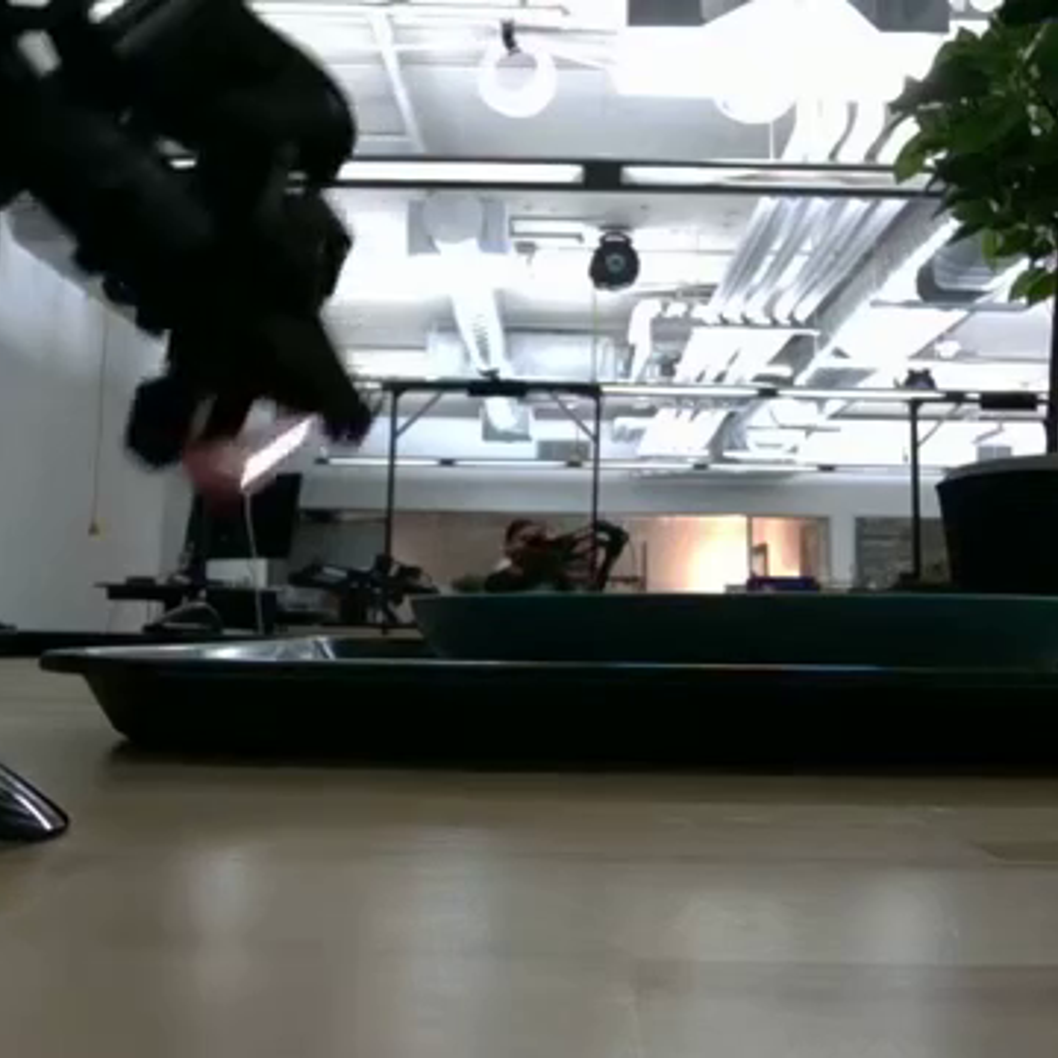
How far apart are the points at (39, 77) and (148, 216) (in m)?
0.102
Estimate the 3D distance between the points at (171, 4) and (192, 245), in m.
0.138
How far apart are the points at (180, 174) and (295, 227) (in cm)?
5.5
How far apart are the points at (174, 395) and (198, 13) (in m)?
0.177
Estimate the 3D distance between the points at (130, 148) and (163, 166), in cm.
1.5
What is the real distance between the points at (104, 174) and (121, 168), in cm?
0.8
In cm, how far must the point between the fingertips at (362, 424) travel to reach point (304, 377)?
3.4
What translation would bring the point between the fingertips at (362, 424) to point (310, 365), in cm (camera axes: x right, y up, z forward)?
-2.0, 2.4, -1.5
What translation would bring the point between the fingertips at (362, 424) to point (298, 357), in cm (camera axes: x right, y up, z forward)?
-2.4, 2.7, -1.9
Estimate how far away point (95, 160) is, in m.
0.419
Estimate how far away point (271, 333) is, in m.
0.411
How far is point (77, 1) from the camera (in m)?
0.417
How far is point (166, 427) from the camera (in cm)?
45.5
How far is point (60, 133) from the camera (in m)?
0.420
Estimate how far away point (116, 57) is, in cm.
44.0
